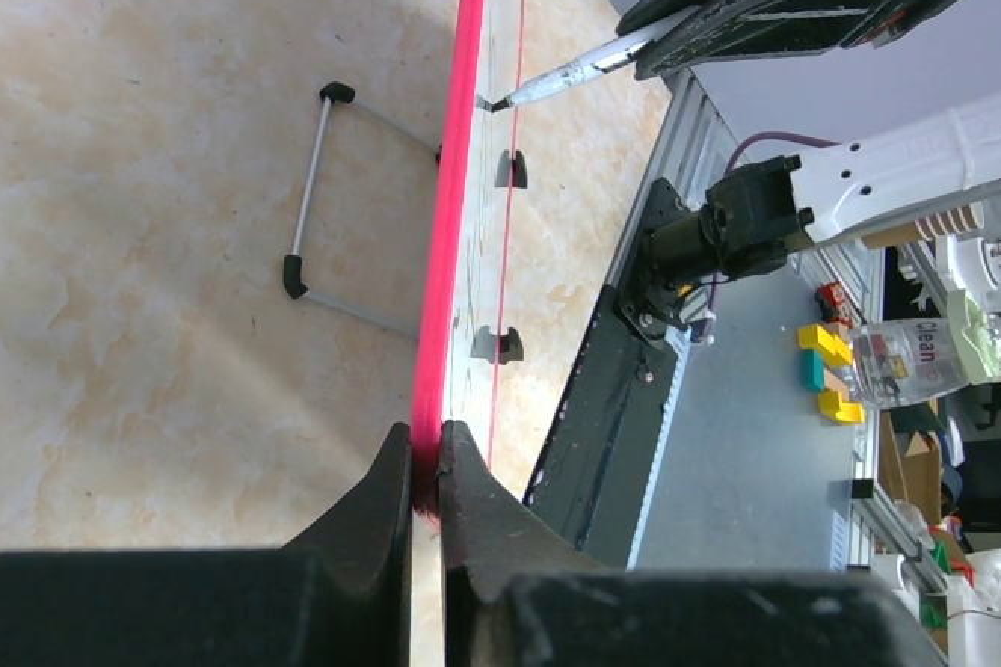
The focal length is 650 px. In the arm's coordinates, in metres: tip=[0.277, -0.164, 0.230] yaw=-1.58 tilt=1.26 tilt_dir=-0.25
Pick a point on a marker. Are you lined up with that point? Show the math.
Marker: pixel (609, 58)
Spot straight below the gripper: (165, 504)
Offset right in the picture ≈ 0.081 m
Offset up in the picture ≈ 0.149 m
Picture right, in the arm's axes = (cos(yaw), sin(yaw)) = (cos(-1.58), sin(-1.58)) = (-0.009, -1.000)
Picture up, in the arm's axes = (-sin(yaw), cos(yaw)) = (1.000, -0.009)
Move = offset right × picture right + offset up × picture up = 0.081 × (-0.009, -1.000) + 0.149 × (1.000, -0.009) = (0.148, -0.082) m
Target = tip + move = (0.277, -0.164) + (0.148, -0.082) = (0.425, -0.246) m
Distance to move = √(0.148² + (-0.082)²) = 0.169 m
Lined up (within 0.02 m)? 0.169 ≥ 0.02, so no
